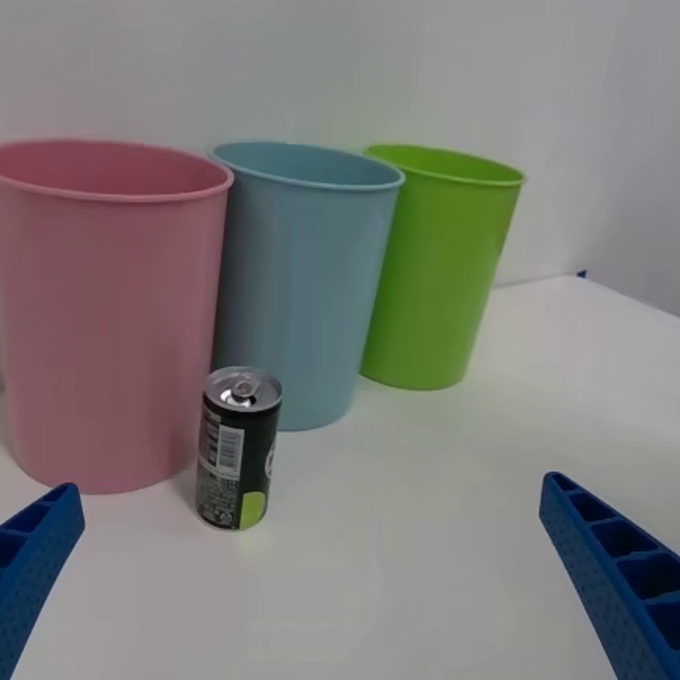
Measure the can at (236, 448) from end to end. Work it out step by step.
Physical size: about 11.3 cm
Edges: (229, 529), (245, 367)
Apparent size = sqrt((245 - 229)^2 + (529 - 367)^2) = 163 px
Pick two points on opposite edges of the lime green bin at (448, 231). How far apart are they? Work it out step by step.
Physical size: about 26.2 cm
Edges: (440, 387), (446, 150)
Apparent size = sqrt((446 - 440)^2 + (387 - 150)^2) = 237 px
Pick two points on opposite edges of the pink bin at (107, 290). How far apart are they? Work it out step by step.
Physical size: about 26.6 cm
Edges: (105, 143), (105, 492)
Apparent size = 492 - 143 = 349 px
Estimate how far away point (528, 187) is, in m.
0.869
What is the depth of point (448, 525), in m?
0.457
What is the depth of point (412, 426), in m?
0.578
